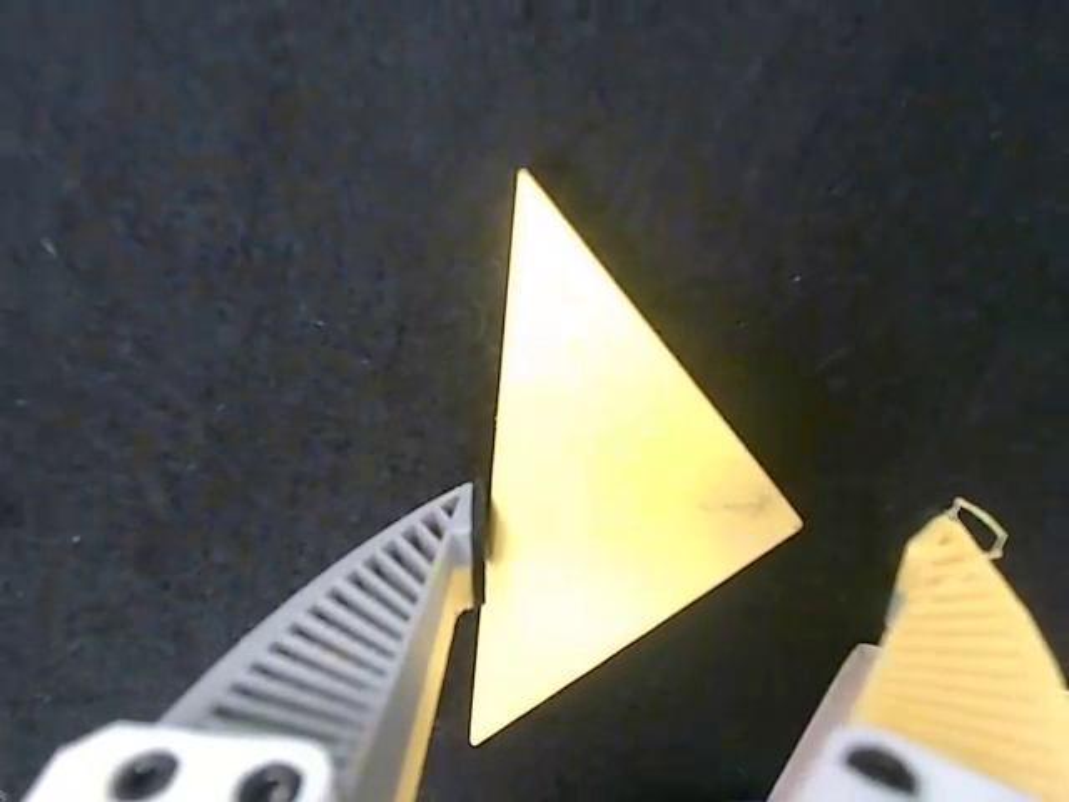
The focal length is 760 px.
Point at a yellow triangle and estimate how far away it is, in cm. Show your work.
Location: (632, 502)
Edges: (493, 457), (771, 480)
Span in pixels = √((771 − 493)² + (480 − 457)²) = 279 px
Actual span ≈ 4.1 cm
Distance = focal length × actual span / span in pixels = 760 × 4.1 / 279 = 11.2 cm
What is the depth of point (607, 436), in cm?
11.1
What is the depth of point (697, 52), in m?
0.102
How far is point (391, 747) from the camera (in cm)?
8.3
